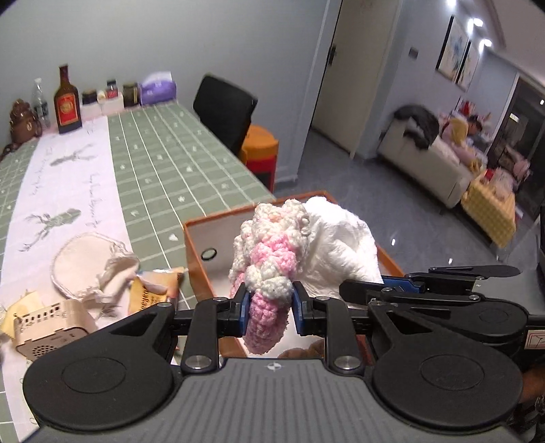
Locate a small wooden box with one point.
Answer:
[48,327]

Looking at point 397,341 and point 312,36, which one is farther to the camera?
point 312,36

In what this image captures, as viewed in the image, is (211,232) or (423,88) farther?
(423,88)

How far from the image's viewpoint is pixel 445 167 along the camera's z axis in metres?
1.83

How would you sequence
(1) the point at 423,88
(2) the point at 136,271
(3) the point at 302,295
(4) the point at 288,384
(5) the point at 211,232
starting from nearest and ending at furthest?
(4) the point at 288,384 → (3) the point at 302,295 → (5) the point at 211,232 → (2) the point at 136,271 → (1) the point at 423,88

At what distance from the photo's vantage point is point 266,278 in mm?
125

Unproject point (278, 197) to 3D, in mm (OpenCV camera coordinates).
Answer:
(29, -207, 1731)

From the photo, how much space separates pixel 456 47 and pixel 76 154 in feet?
11.96

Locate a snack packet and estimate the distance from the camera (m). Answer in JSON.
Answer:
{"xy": [152, 292], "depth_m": 0.274}

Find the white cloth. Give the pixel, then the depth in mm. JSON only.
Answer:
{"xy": [340, 238], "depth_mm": 194}

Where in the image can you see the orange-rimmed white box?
[198, 238]

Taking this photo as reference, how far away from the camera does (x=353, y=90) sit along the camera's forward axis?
86.75 inches

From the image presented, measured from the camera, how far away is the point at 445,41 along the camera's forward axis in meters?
1.74

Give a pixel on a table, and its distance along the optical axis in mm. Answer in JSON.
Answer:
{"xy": [152, 152], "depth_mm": 578}

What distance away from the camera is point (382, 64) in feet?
5.96

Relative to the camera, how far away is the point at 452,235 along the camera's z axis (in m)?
1.80

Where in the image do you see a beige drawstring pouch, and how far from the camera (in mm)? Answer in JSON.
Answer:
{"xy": [84, 258], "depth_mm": 319}

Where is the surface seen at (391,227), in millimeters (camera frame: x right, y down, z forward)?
(859, -2, 1725)

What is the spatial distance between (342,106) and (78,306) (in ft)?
8.96

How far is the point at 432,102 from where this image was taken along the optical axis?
7.814ft

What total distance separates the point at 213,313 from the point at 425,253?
1860 millimetres

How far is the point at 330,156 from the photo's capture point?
92.51 inches

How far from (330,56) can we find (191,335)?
2.99 meters
